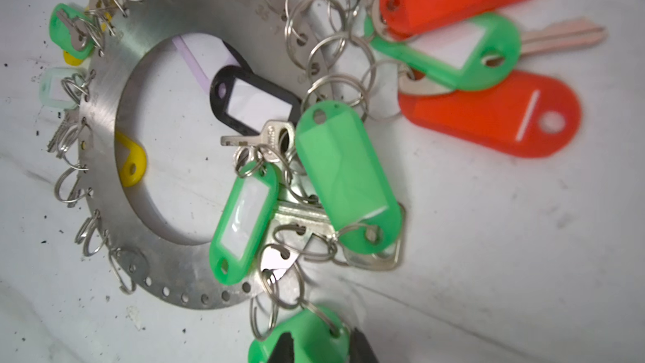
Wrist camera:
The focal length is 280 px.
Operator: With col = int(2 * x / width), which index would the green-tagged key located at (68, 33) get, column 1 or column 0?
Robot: Column 0
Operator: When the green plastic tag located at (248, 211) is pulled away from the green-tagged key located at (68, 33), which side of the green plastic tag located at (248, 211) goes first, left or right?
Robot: Right
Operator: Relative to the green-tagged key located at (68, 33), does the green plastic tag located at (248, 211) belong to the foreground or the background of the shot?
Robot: The foreground
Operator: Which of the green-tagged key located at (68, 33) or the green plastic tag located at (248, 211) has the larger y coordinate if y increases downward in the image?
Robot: The green plastic tag
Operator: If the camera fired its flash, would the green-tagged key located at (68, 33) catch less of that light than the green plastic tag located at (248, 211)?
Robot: Yes
